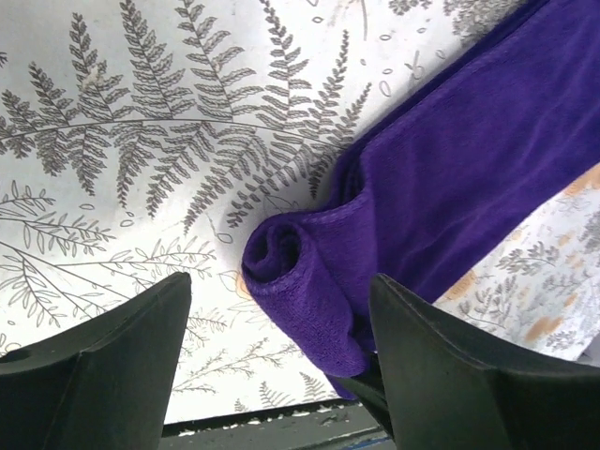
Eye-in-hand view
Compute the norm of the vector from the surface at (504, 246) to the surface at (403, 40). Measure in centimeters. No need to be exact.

22 centimeters

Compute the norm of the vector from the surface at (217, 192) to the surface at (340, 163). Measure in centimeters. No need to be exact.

6 centimeters

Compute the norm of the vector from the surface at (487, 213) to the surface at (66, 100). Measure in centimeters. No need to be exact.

26 centimeters

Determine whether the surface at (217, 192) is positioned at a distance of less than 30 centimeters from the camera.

Yes

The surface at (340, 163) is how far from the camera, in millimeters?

204 millimeters

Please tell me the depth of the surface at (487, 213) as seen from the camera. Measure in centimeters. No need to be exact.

29 centimeters

